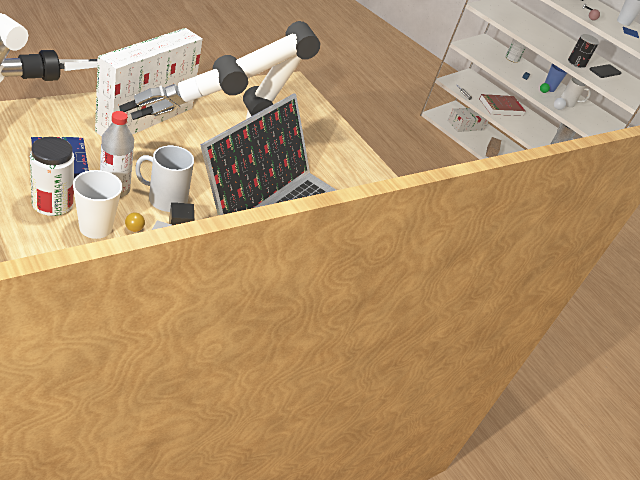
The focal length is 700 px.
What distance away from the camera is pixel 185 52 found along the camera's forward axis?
165.2 cm

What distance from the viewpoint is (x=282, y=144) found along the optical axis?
1608 mm

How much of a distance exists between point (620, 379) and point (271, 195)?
146.1cm

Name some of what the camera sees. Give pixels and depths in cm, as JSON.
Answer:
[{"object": "bottle", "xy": [118, 150], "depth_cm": 141.5}, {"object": "box", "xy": [143, 74], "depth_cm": 157.5}]

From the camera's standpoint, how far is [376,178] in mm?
1784

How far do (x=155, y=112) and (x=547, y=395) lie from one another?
1487 mm

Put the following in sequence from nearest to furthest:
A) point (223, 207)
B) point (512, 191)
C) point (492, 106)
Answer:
1. point (512, 191)
2. point (223, 207)
3. point (492, 106)

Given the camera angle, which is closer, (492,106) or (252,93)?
(252,93)

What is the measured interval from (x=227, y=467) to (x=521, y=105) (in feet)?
8.259

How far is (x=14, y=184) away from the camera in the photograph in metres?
1.454

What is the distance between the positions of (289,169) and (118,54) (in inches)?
17.88

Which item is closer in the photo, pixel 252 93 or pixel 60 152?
pixel 60 152

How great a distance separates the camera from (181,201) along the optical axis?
4.935ft

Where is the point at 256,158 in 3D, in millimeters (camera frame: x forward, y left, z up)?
(1539, 139, 179)

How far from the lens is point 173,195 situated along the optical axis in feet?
4.852

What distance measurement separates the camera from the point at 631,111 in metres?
2.580

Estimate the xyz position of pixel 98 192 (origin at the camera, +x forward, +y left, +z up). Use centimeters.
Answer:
(140.5, 44.4, 9.5)

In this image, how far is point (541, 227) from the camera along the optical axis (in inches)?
43.86
